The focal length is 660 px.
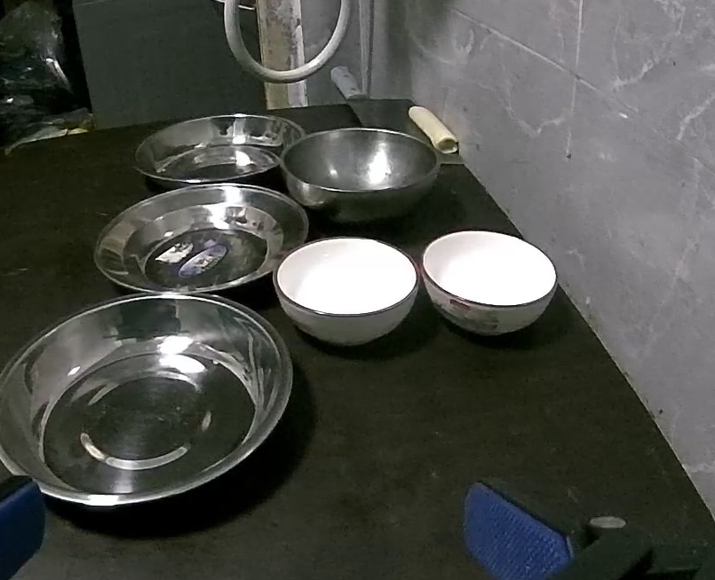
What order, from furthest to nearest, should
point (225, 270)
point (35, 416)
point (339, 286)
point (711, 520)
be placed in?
point (225, 270), point (339, 286), point (35, 416), point (711, 520)

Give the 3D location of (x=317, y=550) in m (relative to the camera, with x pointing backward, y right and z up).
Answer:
(-0.278, -0.016, -0.116)

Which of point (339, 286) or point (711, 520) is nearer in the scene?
point (711, 520)

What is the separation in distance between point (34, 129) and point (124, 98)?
0.59 meters

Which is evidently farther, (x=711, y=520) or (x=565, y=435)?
(x=565, y=435)

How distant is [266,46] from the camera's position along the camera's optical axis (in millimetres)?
975

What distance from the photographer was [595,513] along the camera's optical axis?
294 millimetres

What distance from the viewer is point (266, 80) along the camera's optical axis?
86.5cm

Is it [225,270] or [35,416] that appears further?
[225,270]

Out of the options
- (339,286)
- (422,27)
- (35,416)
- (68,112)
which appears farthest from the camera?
(68,112)

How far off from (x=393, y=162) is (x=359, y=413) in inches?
9.95

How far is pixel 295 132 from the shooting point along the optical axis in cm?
62.0

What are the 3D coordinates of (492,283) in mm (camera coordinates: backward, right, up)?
(-423, 88, 5)

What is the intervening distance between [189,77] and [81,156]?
0.71 m

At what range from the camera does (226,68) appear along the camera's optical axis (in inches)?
51.42

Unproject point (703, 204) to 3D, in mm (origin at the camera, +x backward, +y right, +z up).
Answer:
(-294, 174, 43)

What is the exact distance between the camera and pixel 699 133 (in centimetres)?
28.8

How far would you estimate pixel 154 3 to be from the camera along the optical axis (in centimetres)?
119.5

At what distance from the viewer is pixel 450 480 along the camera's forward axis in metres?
0.31

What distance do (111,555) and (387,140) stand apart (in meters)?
0.40

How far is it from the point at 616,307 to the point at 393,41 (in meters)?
0.54

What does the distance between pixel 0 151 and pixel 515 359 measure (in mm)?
1770

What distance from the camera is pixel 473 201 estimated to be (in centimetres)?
55.5
